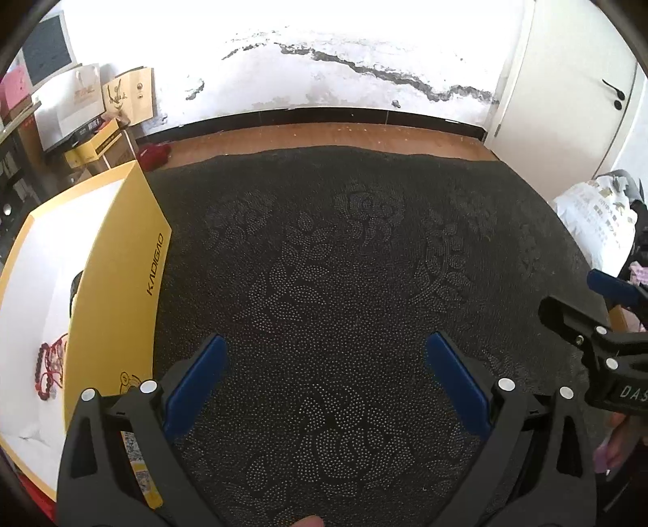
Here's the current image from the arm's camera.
Please tell me the depth of point (494, 108) as seen from the camera. In m, please.
=> Approximately 1.19 m.
How do point (253, 123) and point (524, 230) compare, which is closer to the camera?
=> point (524, 230)
Find the depth of point (214, 140). In m, please.
=> Somewhere near 1.23 m.
Please tell me the depth of point (422, 301) as seen from the camera. In m, please.
=> Maybe 0.23 m.
Tell me how far it is between point (206, 84) and point (524, 230). In m, please.
=> Best guess: 1.56 m.
what is distance of point (206, 84) to the camera
In m, please.
=> Looks like 1.02 m.
Is the gap between the camera and point (202, 238) smaller than 0.5 m? (Y/N)
=> Y
